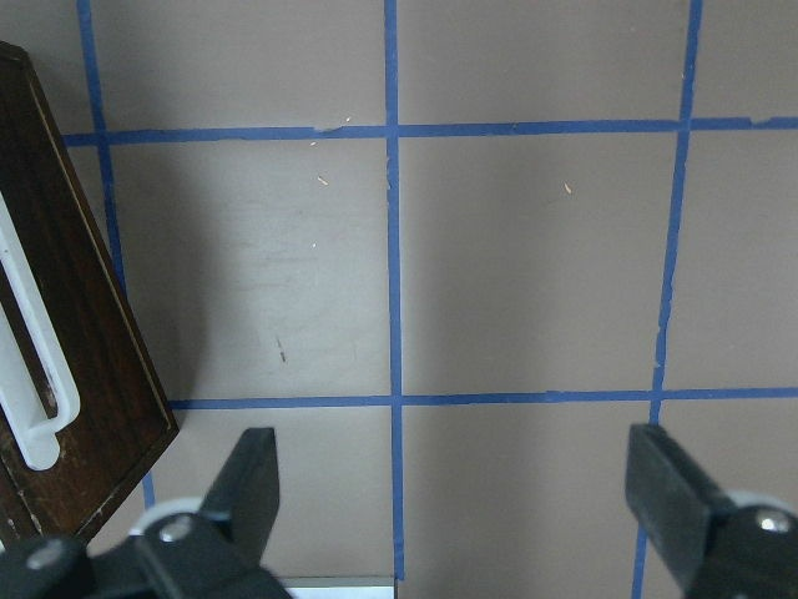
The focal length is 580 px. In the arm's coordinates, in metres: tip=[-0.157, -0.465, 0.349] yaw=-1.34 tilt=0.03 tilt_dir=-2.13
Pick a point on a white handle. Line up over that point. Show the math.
White handle: at (34, 431)
Spot straight below the gripper: (423, 251)
Offset right in the picture ≈ -0.238 m
Offset up in the picture ≈ -0.079 m
Picture right, in the arm's axes = (cos(yaw), sin(yaw)) = (cos(-1.34), sin(-1.34)) = (0.229, -0.973)
Picture up, in the arm's axes = (-sin(yaw), cos(yaw)) = (0.973, 0.229)
Move = offset right × picture right + offset up × picture up = -0.238 × (0.229, -0.973) + (-0.079) × (0.973, 0.229) = (-0.131, 0.213) m
Goal = tip + move = (-0.157, -0.465) + (-0.131, 0.213) = (-0.288, -0.252) m
Length of the move = √((-0.131)² + 0.213²) = 0.250 m
Already lined up (within 0.02 m)? 0.250 ≥ 0.02, so no
